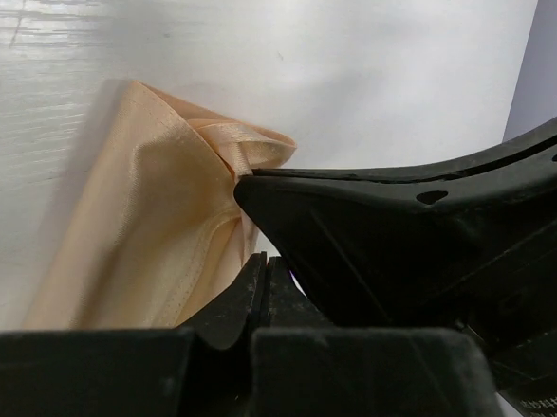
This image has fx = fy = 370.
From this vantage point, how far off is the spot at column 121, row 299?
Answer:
The camera is 15.3 cm from the spot at column 121, row 299.
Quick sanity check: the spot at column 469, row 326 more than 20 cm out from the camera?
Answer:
No.
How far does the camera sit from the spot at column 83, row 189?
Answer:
Its depth is about 14.0 cm.
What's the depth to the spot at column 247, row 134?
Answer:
Maybe 15.7 cm.
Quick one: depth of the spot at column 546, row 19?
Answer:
That's 45.2 cm.
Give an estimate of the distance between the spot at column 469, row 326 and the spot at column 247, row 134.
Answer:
Just about 10.8 cm.
